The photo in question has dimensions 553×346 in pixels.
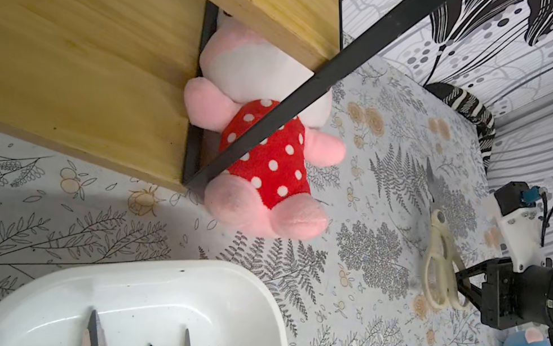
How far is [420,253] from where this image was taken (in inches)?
20.19

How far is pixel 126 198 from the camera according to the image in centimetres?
28.8

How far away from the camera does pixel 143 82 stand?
315mm

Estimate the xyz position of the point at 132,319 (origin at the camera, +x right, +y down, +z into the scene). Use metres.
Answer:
(-0.094, 0.092, 0.257)

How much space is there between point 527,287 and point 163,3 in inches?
17.18

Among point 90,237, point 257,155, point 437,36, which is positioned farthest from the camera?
point 437,36

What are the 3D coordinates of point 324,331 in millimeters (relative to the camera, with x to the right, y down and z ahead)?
(49, 146, 359)

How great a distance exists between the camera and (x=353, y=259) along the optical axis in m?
0.42

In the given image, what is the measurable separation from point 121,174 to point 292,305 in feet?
0.58

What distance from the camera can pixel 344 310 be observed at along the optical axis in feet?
1.26

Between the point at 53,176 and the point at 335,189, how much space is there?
0.27 m

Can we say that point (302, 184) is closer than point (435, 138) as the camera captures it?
Yes

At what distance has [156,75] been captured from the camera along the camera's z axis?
32.4cm

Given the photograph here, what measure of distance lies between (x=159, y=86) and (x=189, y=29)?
0.220 feet

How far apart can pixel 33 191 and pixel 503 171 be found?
839mm

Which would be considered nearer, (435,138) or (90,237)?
(90,237)

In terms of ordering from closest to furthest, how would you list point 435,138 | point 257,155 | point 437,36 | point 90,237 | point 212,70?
point 90,237, point 257,155, point 212,70, point 437,36, point 435,138

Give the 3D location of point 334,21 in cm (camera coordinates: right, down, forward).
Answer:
(3.1, -7.0, 19.8)

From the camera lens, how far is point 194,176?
0.28 metres

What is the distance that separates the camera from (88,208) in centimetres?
27.1

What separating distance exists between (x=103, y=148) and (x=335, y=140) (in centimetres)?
18.0

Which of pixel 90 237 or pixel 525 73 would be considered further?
pixel 525 73

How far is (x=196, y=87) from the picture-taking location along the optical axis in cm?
29.7
